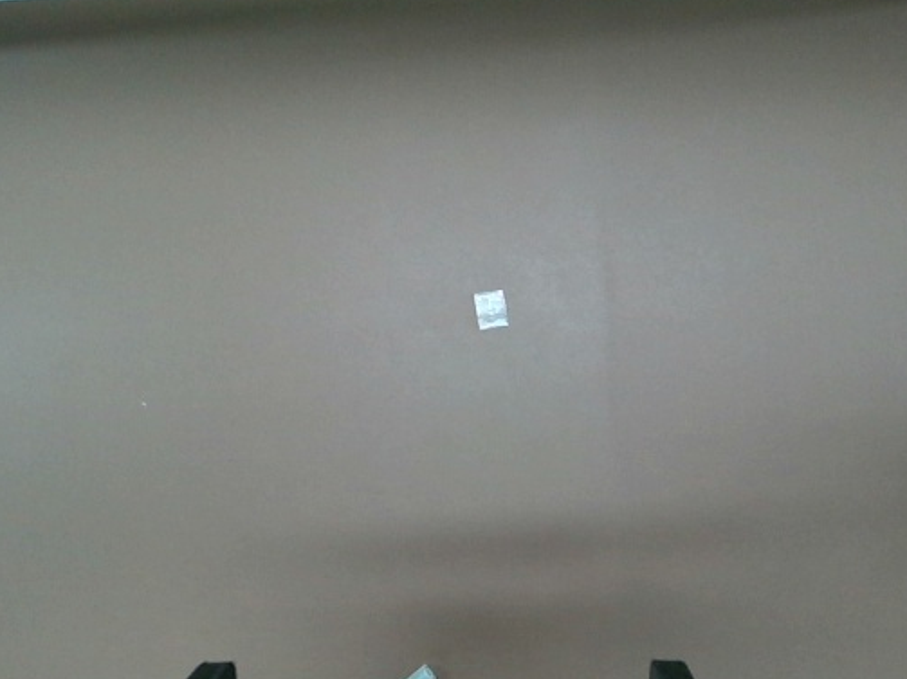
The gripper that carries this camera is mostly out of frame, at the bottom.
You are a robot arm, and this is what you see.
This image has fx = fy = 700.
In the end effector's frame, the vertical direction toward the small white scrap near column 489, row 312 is up.
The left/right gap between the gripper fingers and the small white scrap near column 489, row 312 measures 1.0 centimetres to the right.
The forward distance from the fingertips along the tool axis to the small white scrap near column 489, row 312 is 41.4 centimetres.
